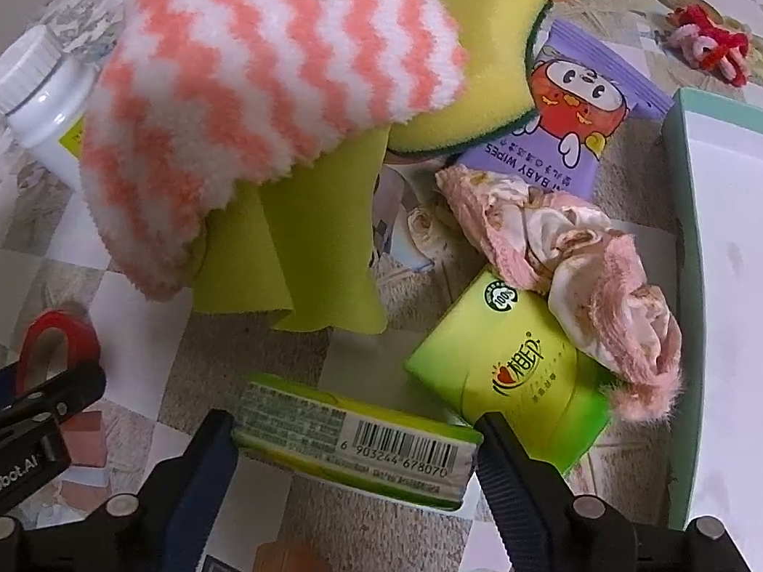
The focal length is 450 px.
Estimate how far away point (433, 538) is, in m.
0.14
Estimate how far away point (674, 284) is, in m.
0.14
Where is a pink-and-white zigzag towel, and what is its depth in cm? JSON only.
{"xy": [263, 78], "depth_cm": 9.3}
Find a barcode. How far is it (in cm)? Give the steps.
Position in the image: (411, 448)
Edge pixels: (355, 432), (455, 460)
Size in pixels = sqrt((455 - 355)**2 + (460 - 432)**2) = 104 px
Physical size ~ 2.5 cm
Distance from the camera = focal length * physical size / size in pixels = 450 * 2.5 / 104 = 10.8 cm
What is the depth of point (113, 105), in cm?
9.1
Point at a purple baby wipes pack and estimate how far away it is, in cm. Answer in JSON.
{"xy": [575, 115], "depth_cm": 14.1}
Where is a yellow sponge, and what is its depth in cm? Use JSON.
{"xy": [481, 42], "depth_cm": 13.4}
